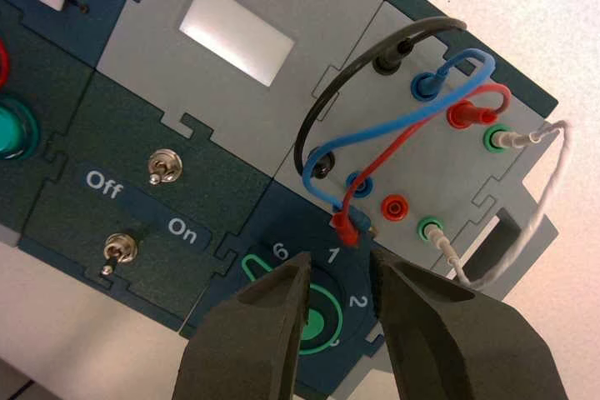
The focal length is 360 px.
To grasp the empty red socket, the gripper must open about 1.5 centimetres.
